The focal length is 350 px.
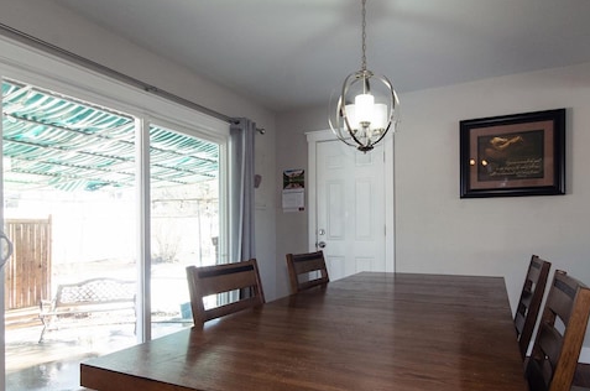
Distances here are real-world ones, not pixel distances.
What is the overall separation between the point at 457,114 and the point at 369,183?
3.43 ft

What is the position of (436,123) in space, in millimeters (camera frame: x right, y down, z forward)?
(1340, -678, 3237)

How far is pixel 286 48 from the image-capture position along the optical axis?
2692 millimetres

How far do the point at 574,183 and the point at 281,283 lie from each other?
9.74 ft

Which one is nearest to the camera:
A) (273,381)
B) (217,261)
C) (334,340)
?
(273,381)

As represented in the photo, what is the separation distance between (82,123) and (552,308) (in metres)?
2.77

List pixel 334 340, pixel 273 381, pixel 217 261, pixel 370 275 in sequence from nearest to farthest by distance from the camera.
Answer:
pixel 273 381
pixel 334 340
pixel 370 275
pixel 217 261

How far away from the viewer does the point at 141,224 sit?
2696 mm

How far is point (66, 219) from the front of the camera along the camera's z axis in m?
2.43

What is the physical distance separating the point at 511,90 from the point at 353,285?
7.58 feet

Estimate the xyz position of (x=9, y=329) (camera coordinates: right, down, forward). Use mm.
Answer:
(-1551, 746, 2085)

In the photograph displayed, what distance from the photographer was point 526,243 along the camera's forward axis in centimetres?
275

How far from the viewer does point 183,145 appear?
3.27 metres

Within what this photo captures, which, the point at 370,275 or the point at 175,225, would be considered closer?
the point at 370,275

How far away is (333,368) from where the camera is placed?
82 centimetres

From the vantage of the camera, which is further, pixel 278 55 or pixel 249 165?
pixel 249 165

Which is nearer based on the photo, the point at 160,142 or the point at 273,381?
the point at 273,381

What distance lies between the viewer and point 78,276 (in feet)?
8.12

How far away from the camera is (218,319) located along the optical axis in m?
1.36

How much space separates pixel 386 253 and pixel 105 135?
99.1 inches

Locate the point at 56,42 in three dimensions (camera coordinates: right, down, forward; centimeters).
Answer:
(-137, -88, 229)

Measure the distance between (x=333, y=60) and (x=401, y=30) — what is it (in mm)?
620

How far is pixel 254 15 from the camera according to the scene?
2292mm
